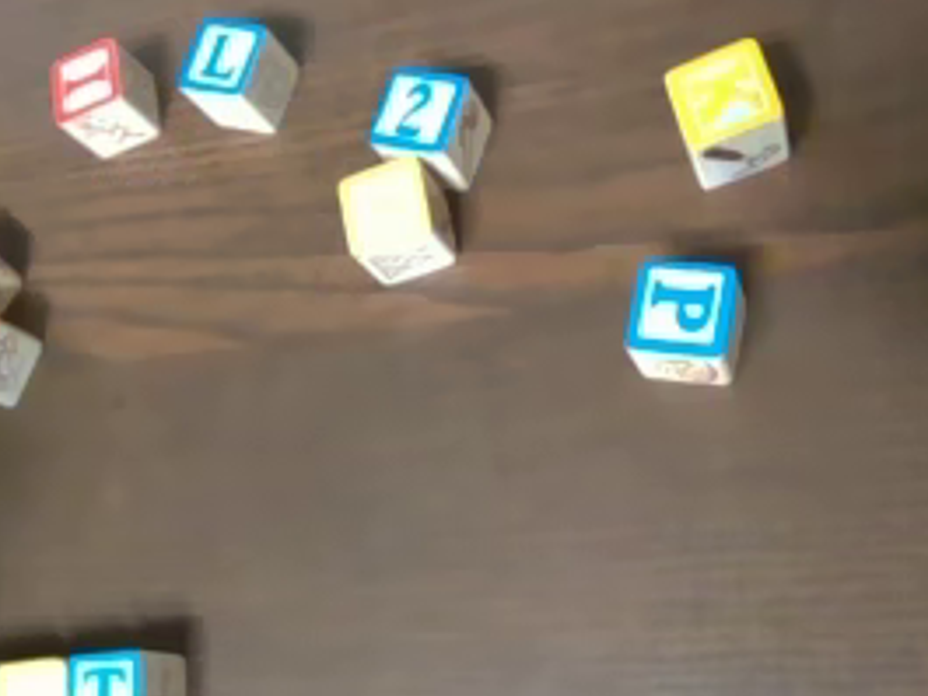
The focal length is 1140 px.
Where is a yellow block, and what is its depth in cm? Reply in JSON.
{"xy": [719, 89], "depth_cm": 35.3}
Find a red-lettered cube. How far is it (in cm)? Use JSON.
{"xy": [103, 82], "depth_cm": 44.4}
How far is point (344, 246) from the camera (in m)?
0.426
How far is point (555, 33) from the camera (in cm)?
41.5
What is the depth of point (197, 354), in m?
0.439
